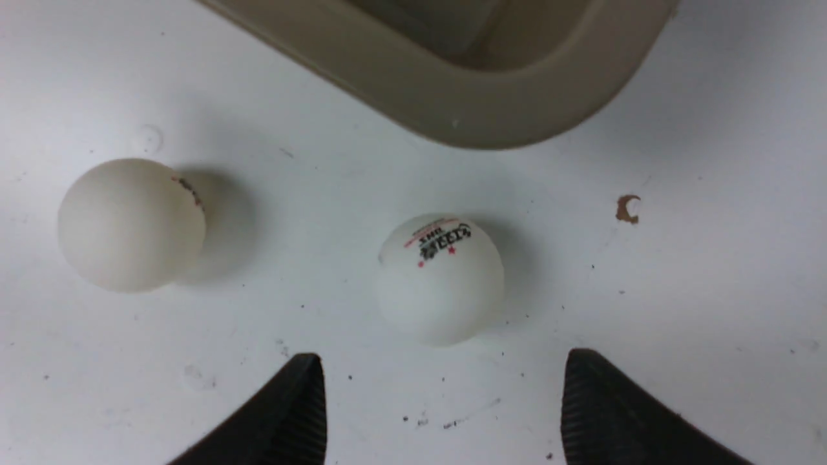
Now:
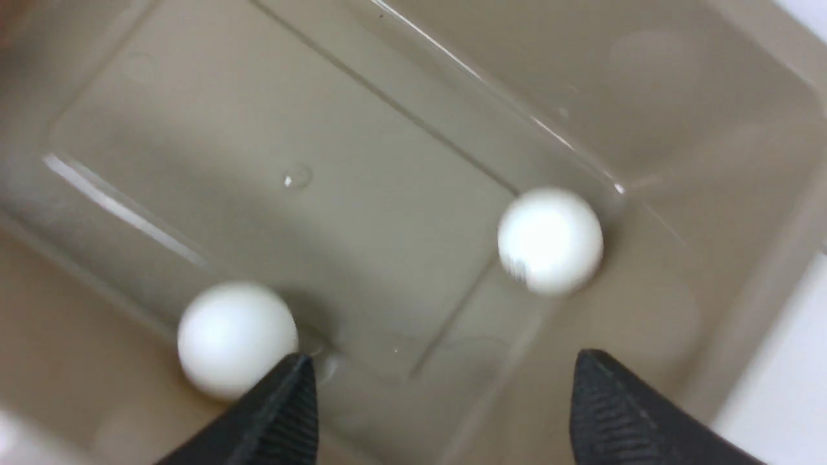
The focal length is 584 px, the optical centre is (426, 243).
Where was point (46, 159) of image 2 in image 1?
out of view
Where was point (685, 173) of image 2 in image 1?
out of view
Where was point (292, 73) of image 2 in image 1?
out of view
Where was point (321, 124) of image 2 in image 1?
out of view
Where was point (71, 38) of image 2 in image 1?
out of view
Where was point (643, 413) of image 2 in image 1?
on the gripper
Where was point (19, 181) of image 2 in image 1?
out of view
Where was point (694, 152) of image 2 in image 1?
out of view
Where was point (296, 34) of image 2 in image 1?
out of view
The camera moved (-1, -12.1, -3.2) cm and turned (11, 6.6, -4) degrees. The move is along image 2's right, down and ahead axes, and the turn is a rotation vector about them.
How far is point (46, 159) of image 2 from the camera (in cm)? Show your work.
In image 1: out of view, so can't triangulate
Estimated depth ≈ 22.5 cm
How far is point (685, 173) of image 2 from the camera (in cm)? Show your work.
In image 1: out of view, so can't triangulate
Estimated depth ≈ 23.0 cm
